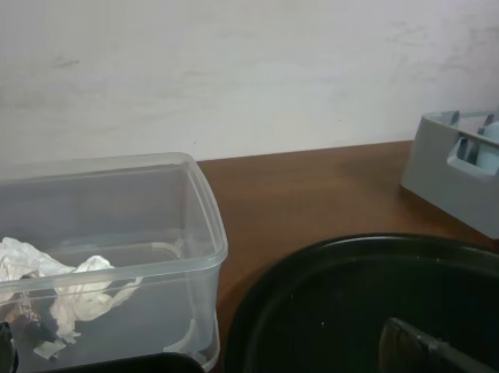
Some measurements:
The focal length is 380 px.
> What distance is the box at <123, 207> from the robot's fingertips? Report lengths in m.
approx 0.322 metres
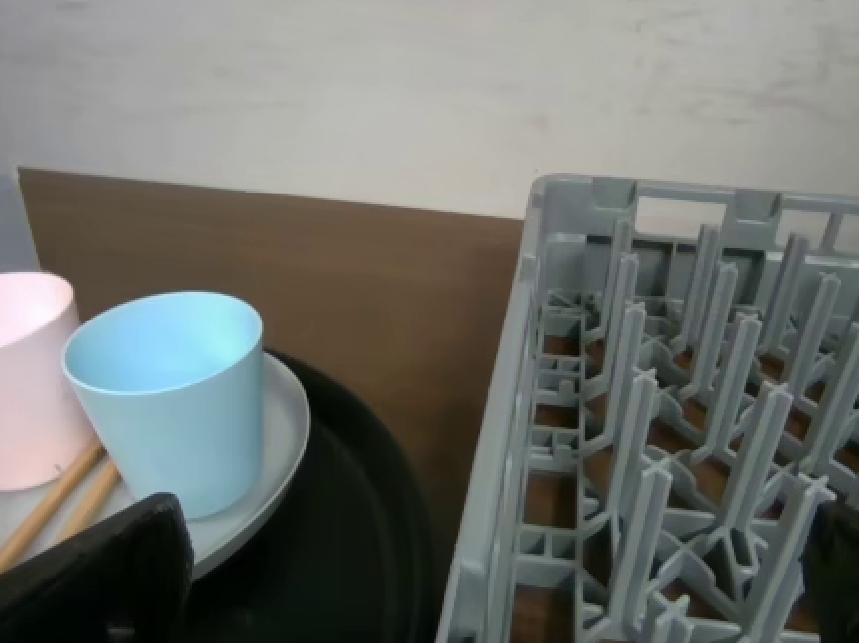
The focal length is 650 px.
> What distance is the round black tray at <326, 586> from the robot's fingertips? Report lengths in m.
approx 0.207 metres
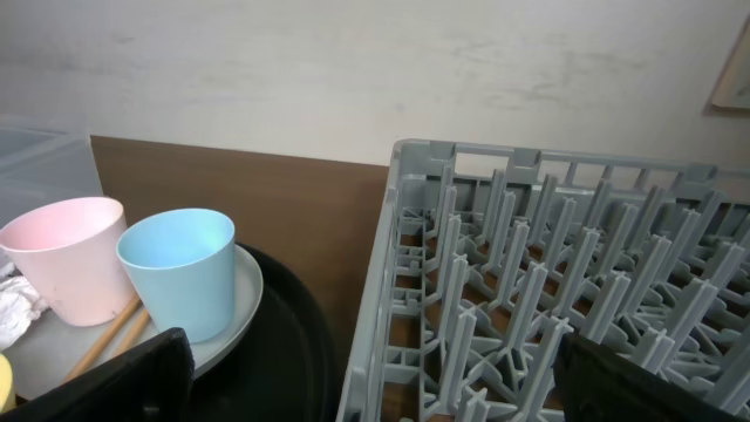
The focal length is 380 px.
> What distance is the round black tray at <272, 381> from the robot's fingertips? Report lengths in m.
approx 0.208 metres
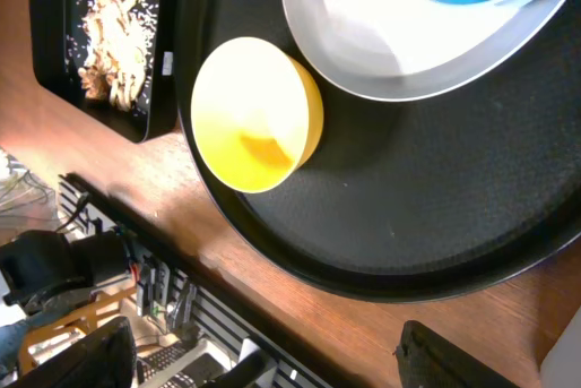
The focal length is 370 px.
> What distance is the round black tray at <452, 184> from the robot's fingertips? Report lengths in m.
approx 0.210 metres
